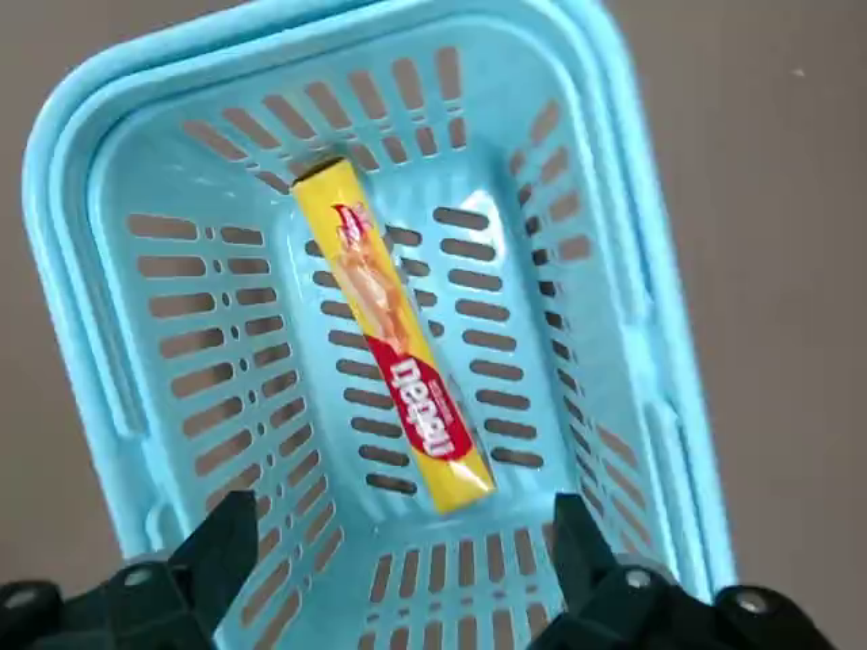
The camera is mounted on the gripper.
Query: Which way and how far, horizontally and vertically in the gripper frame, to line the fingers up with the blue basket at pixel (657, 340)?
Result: right 3.6 inches / up 1.7 inches
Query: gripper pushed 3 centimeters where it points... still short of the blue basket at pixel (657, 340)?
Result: yes
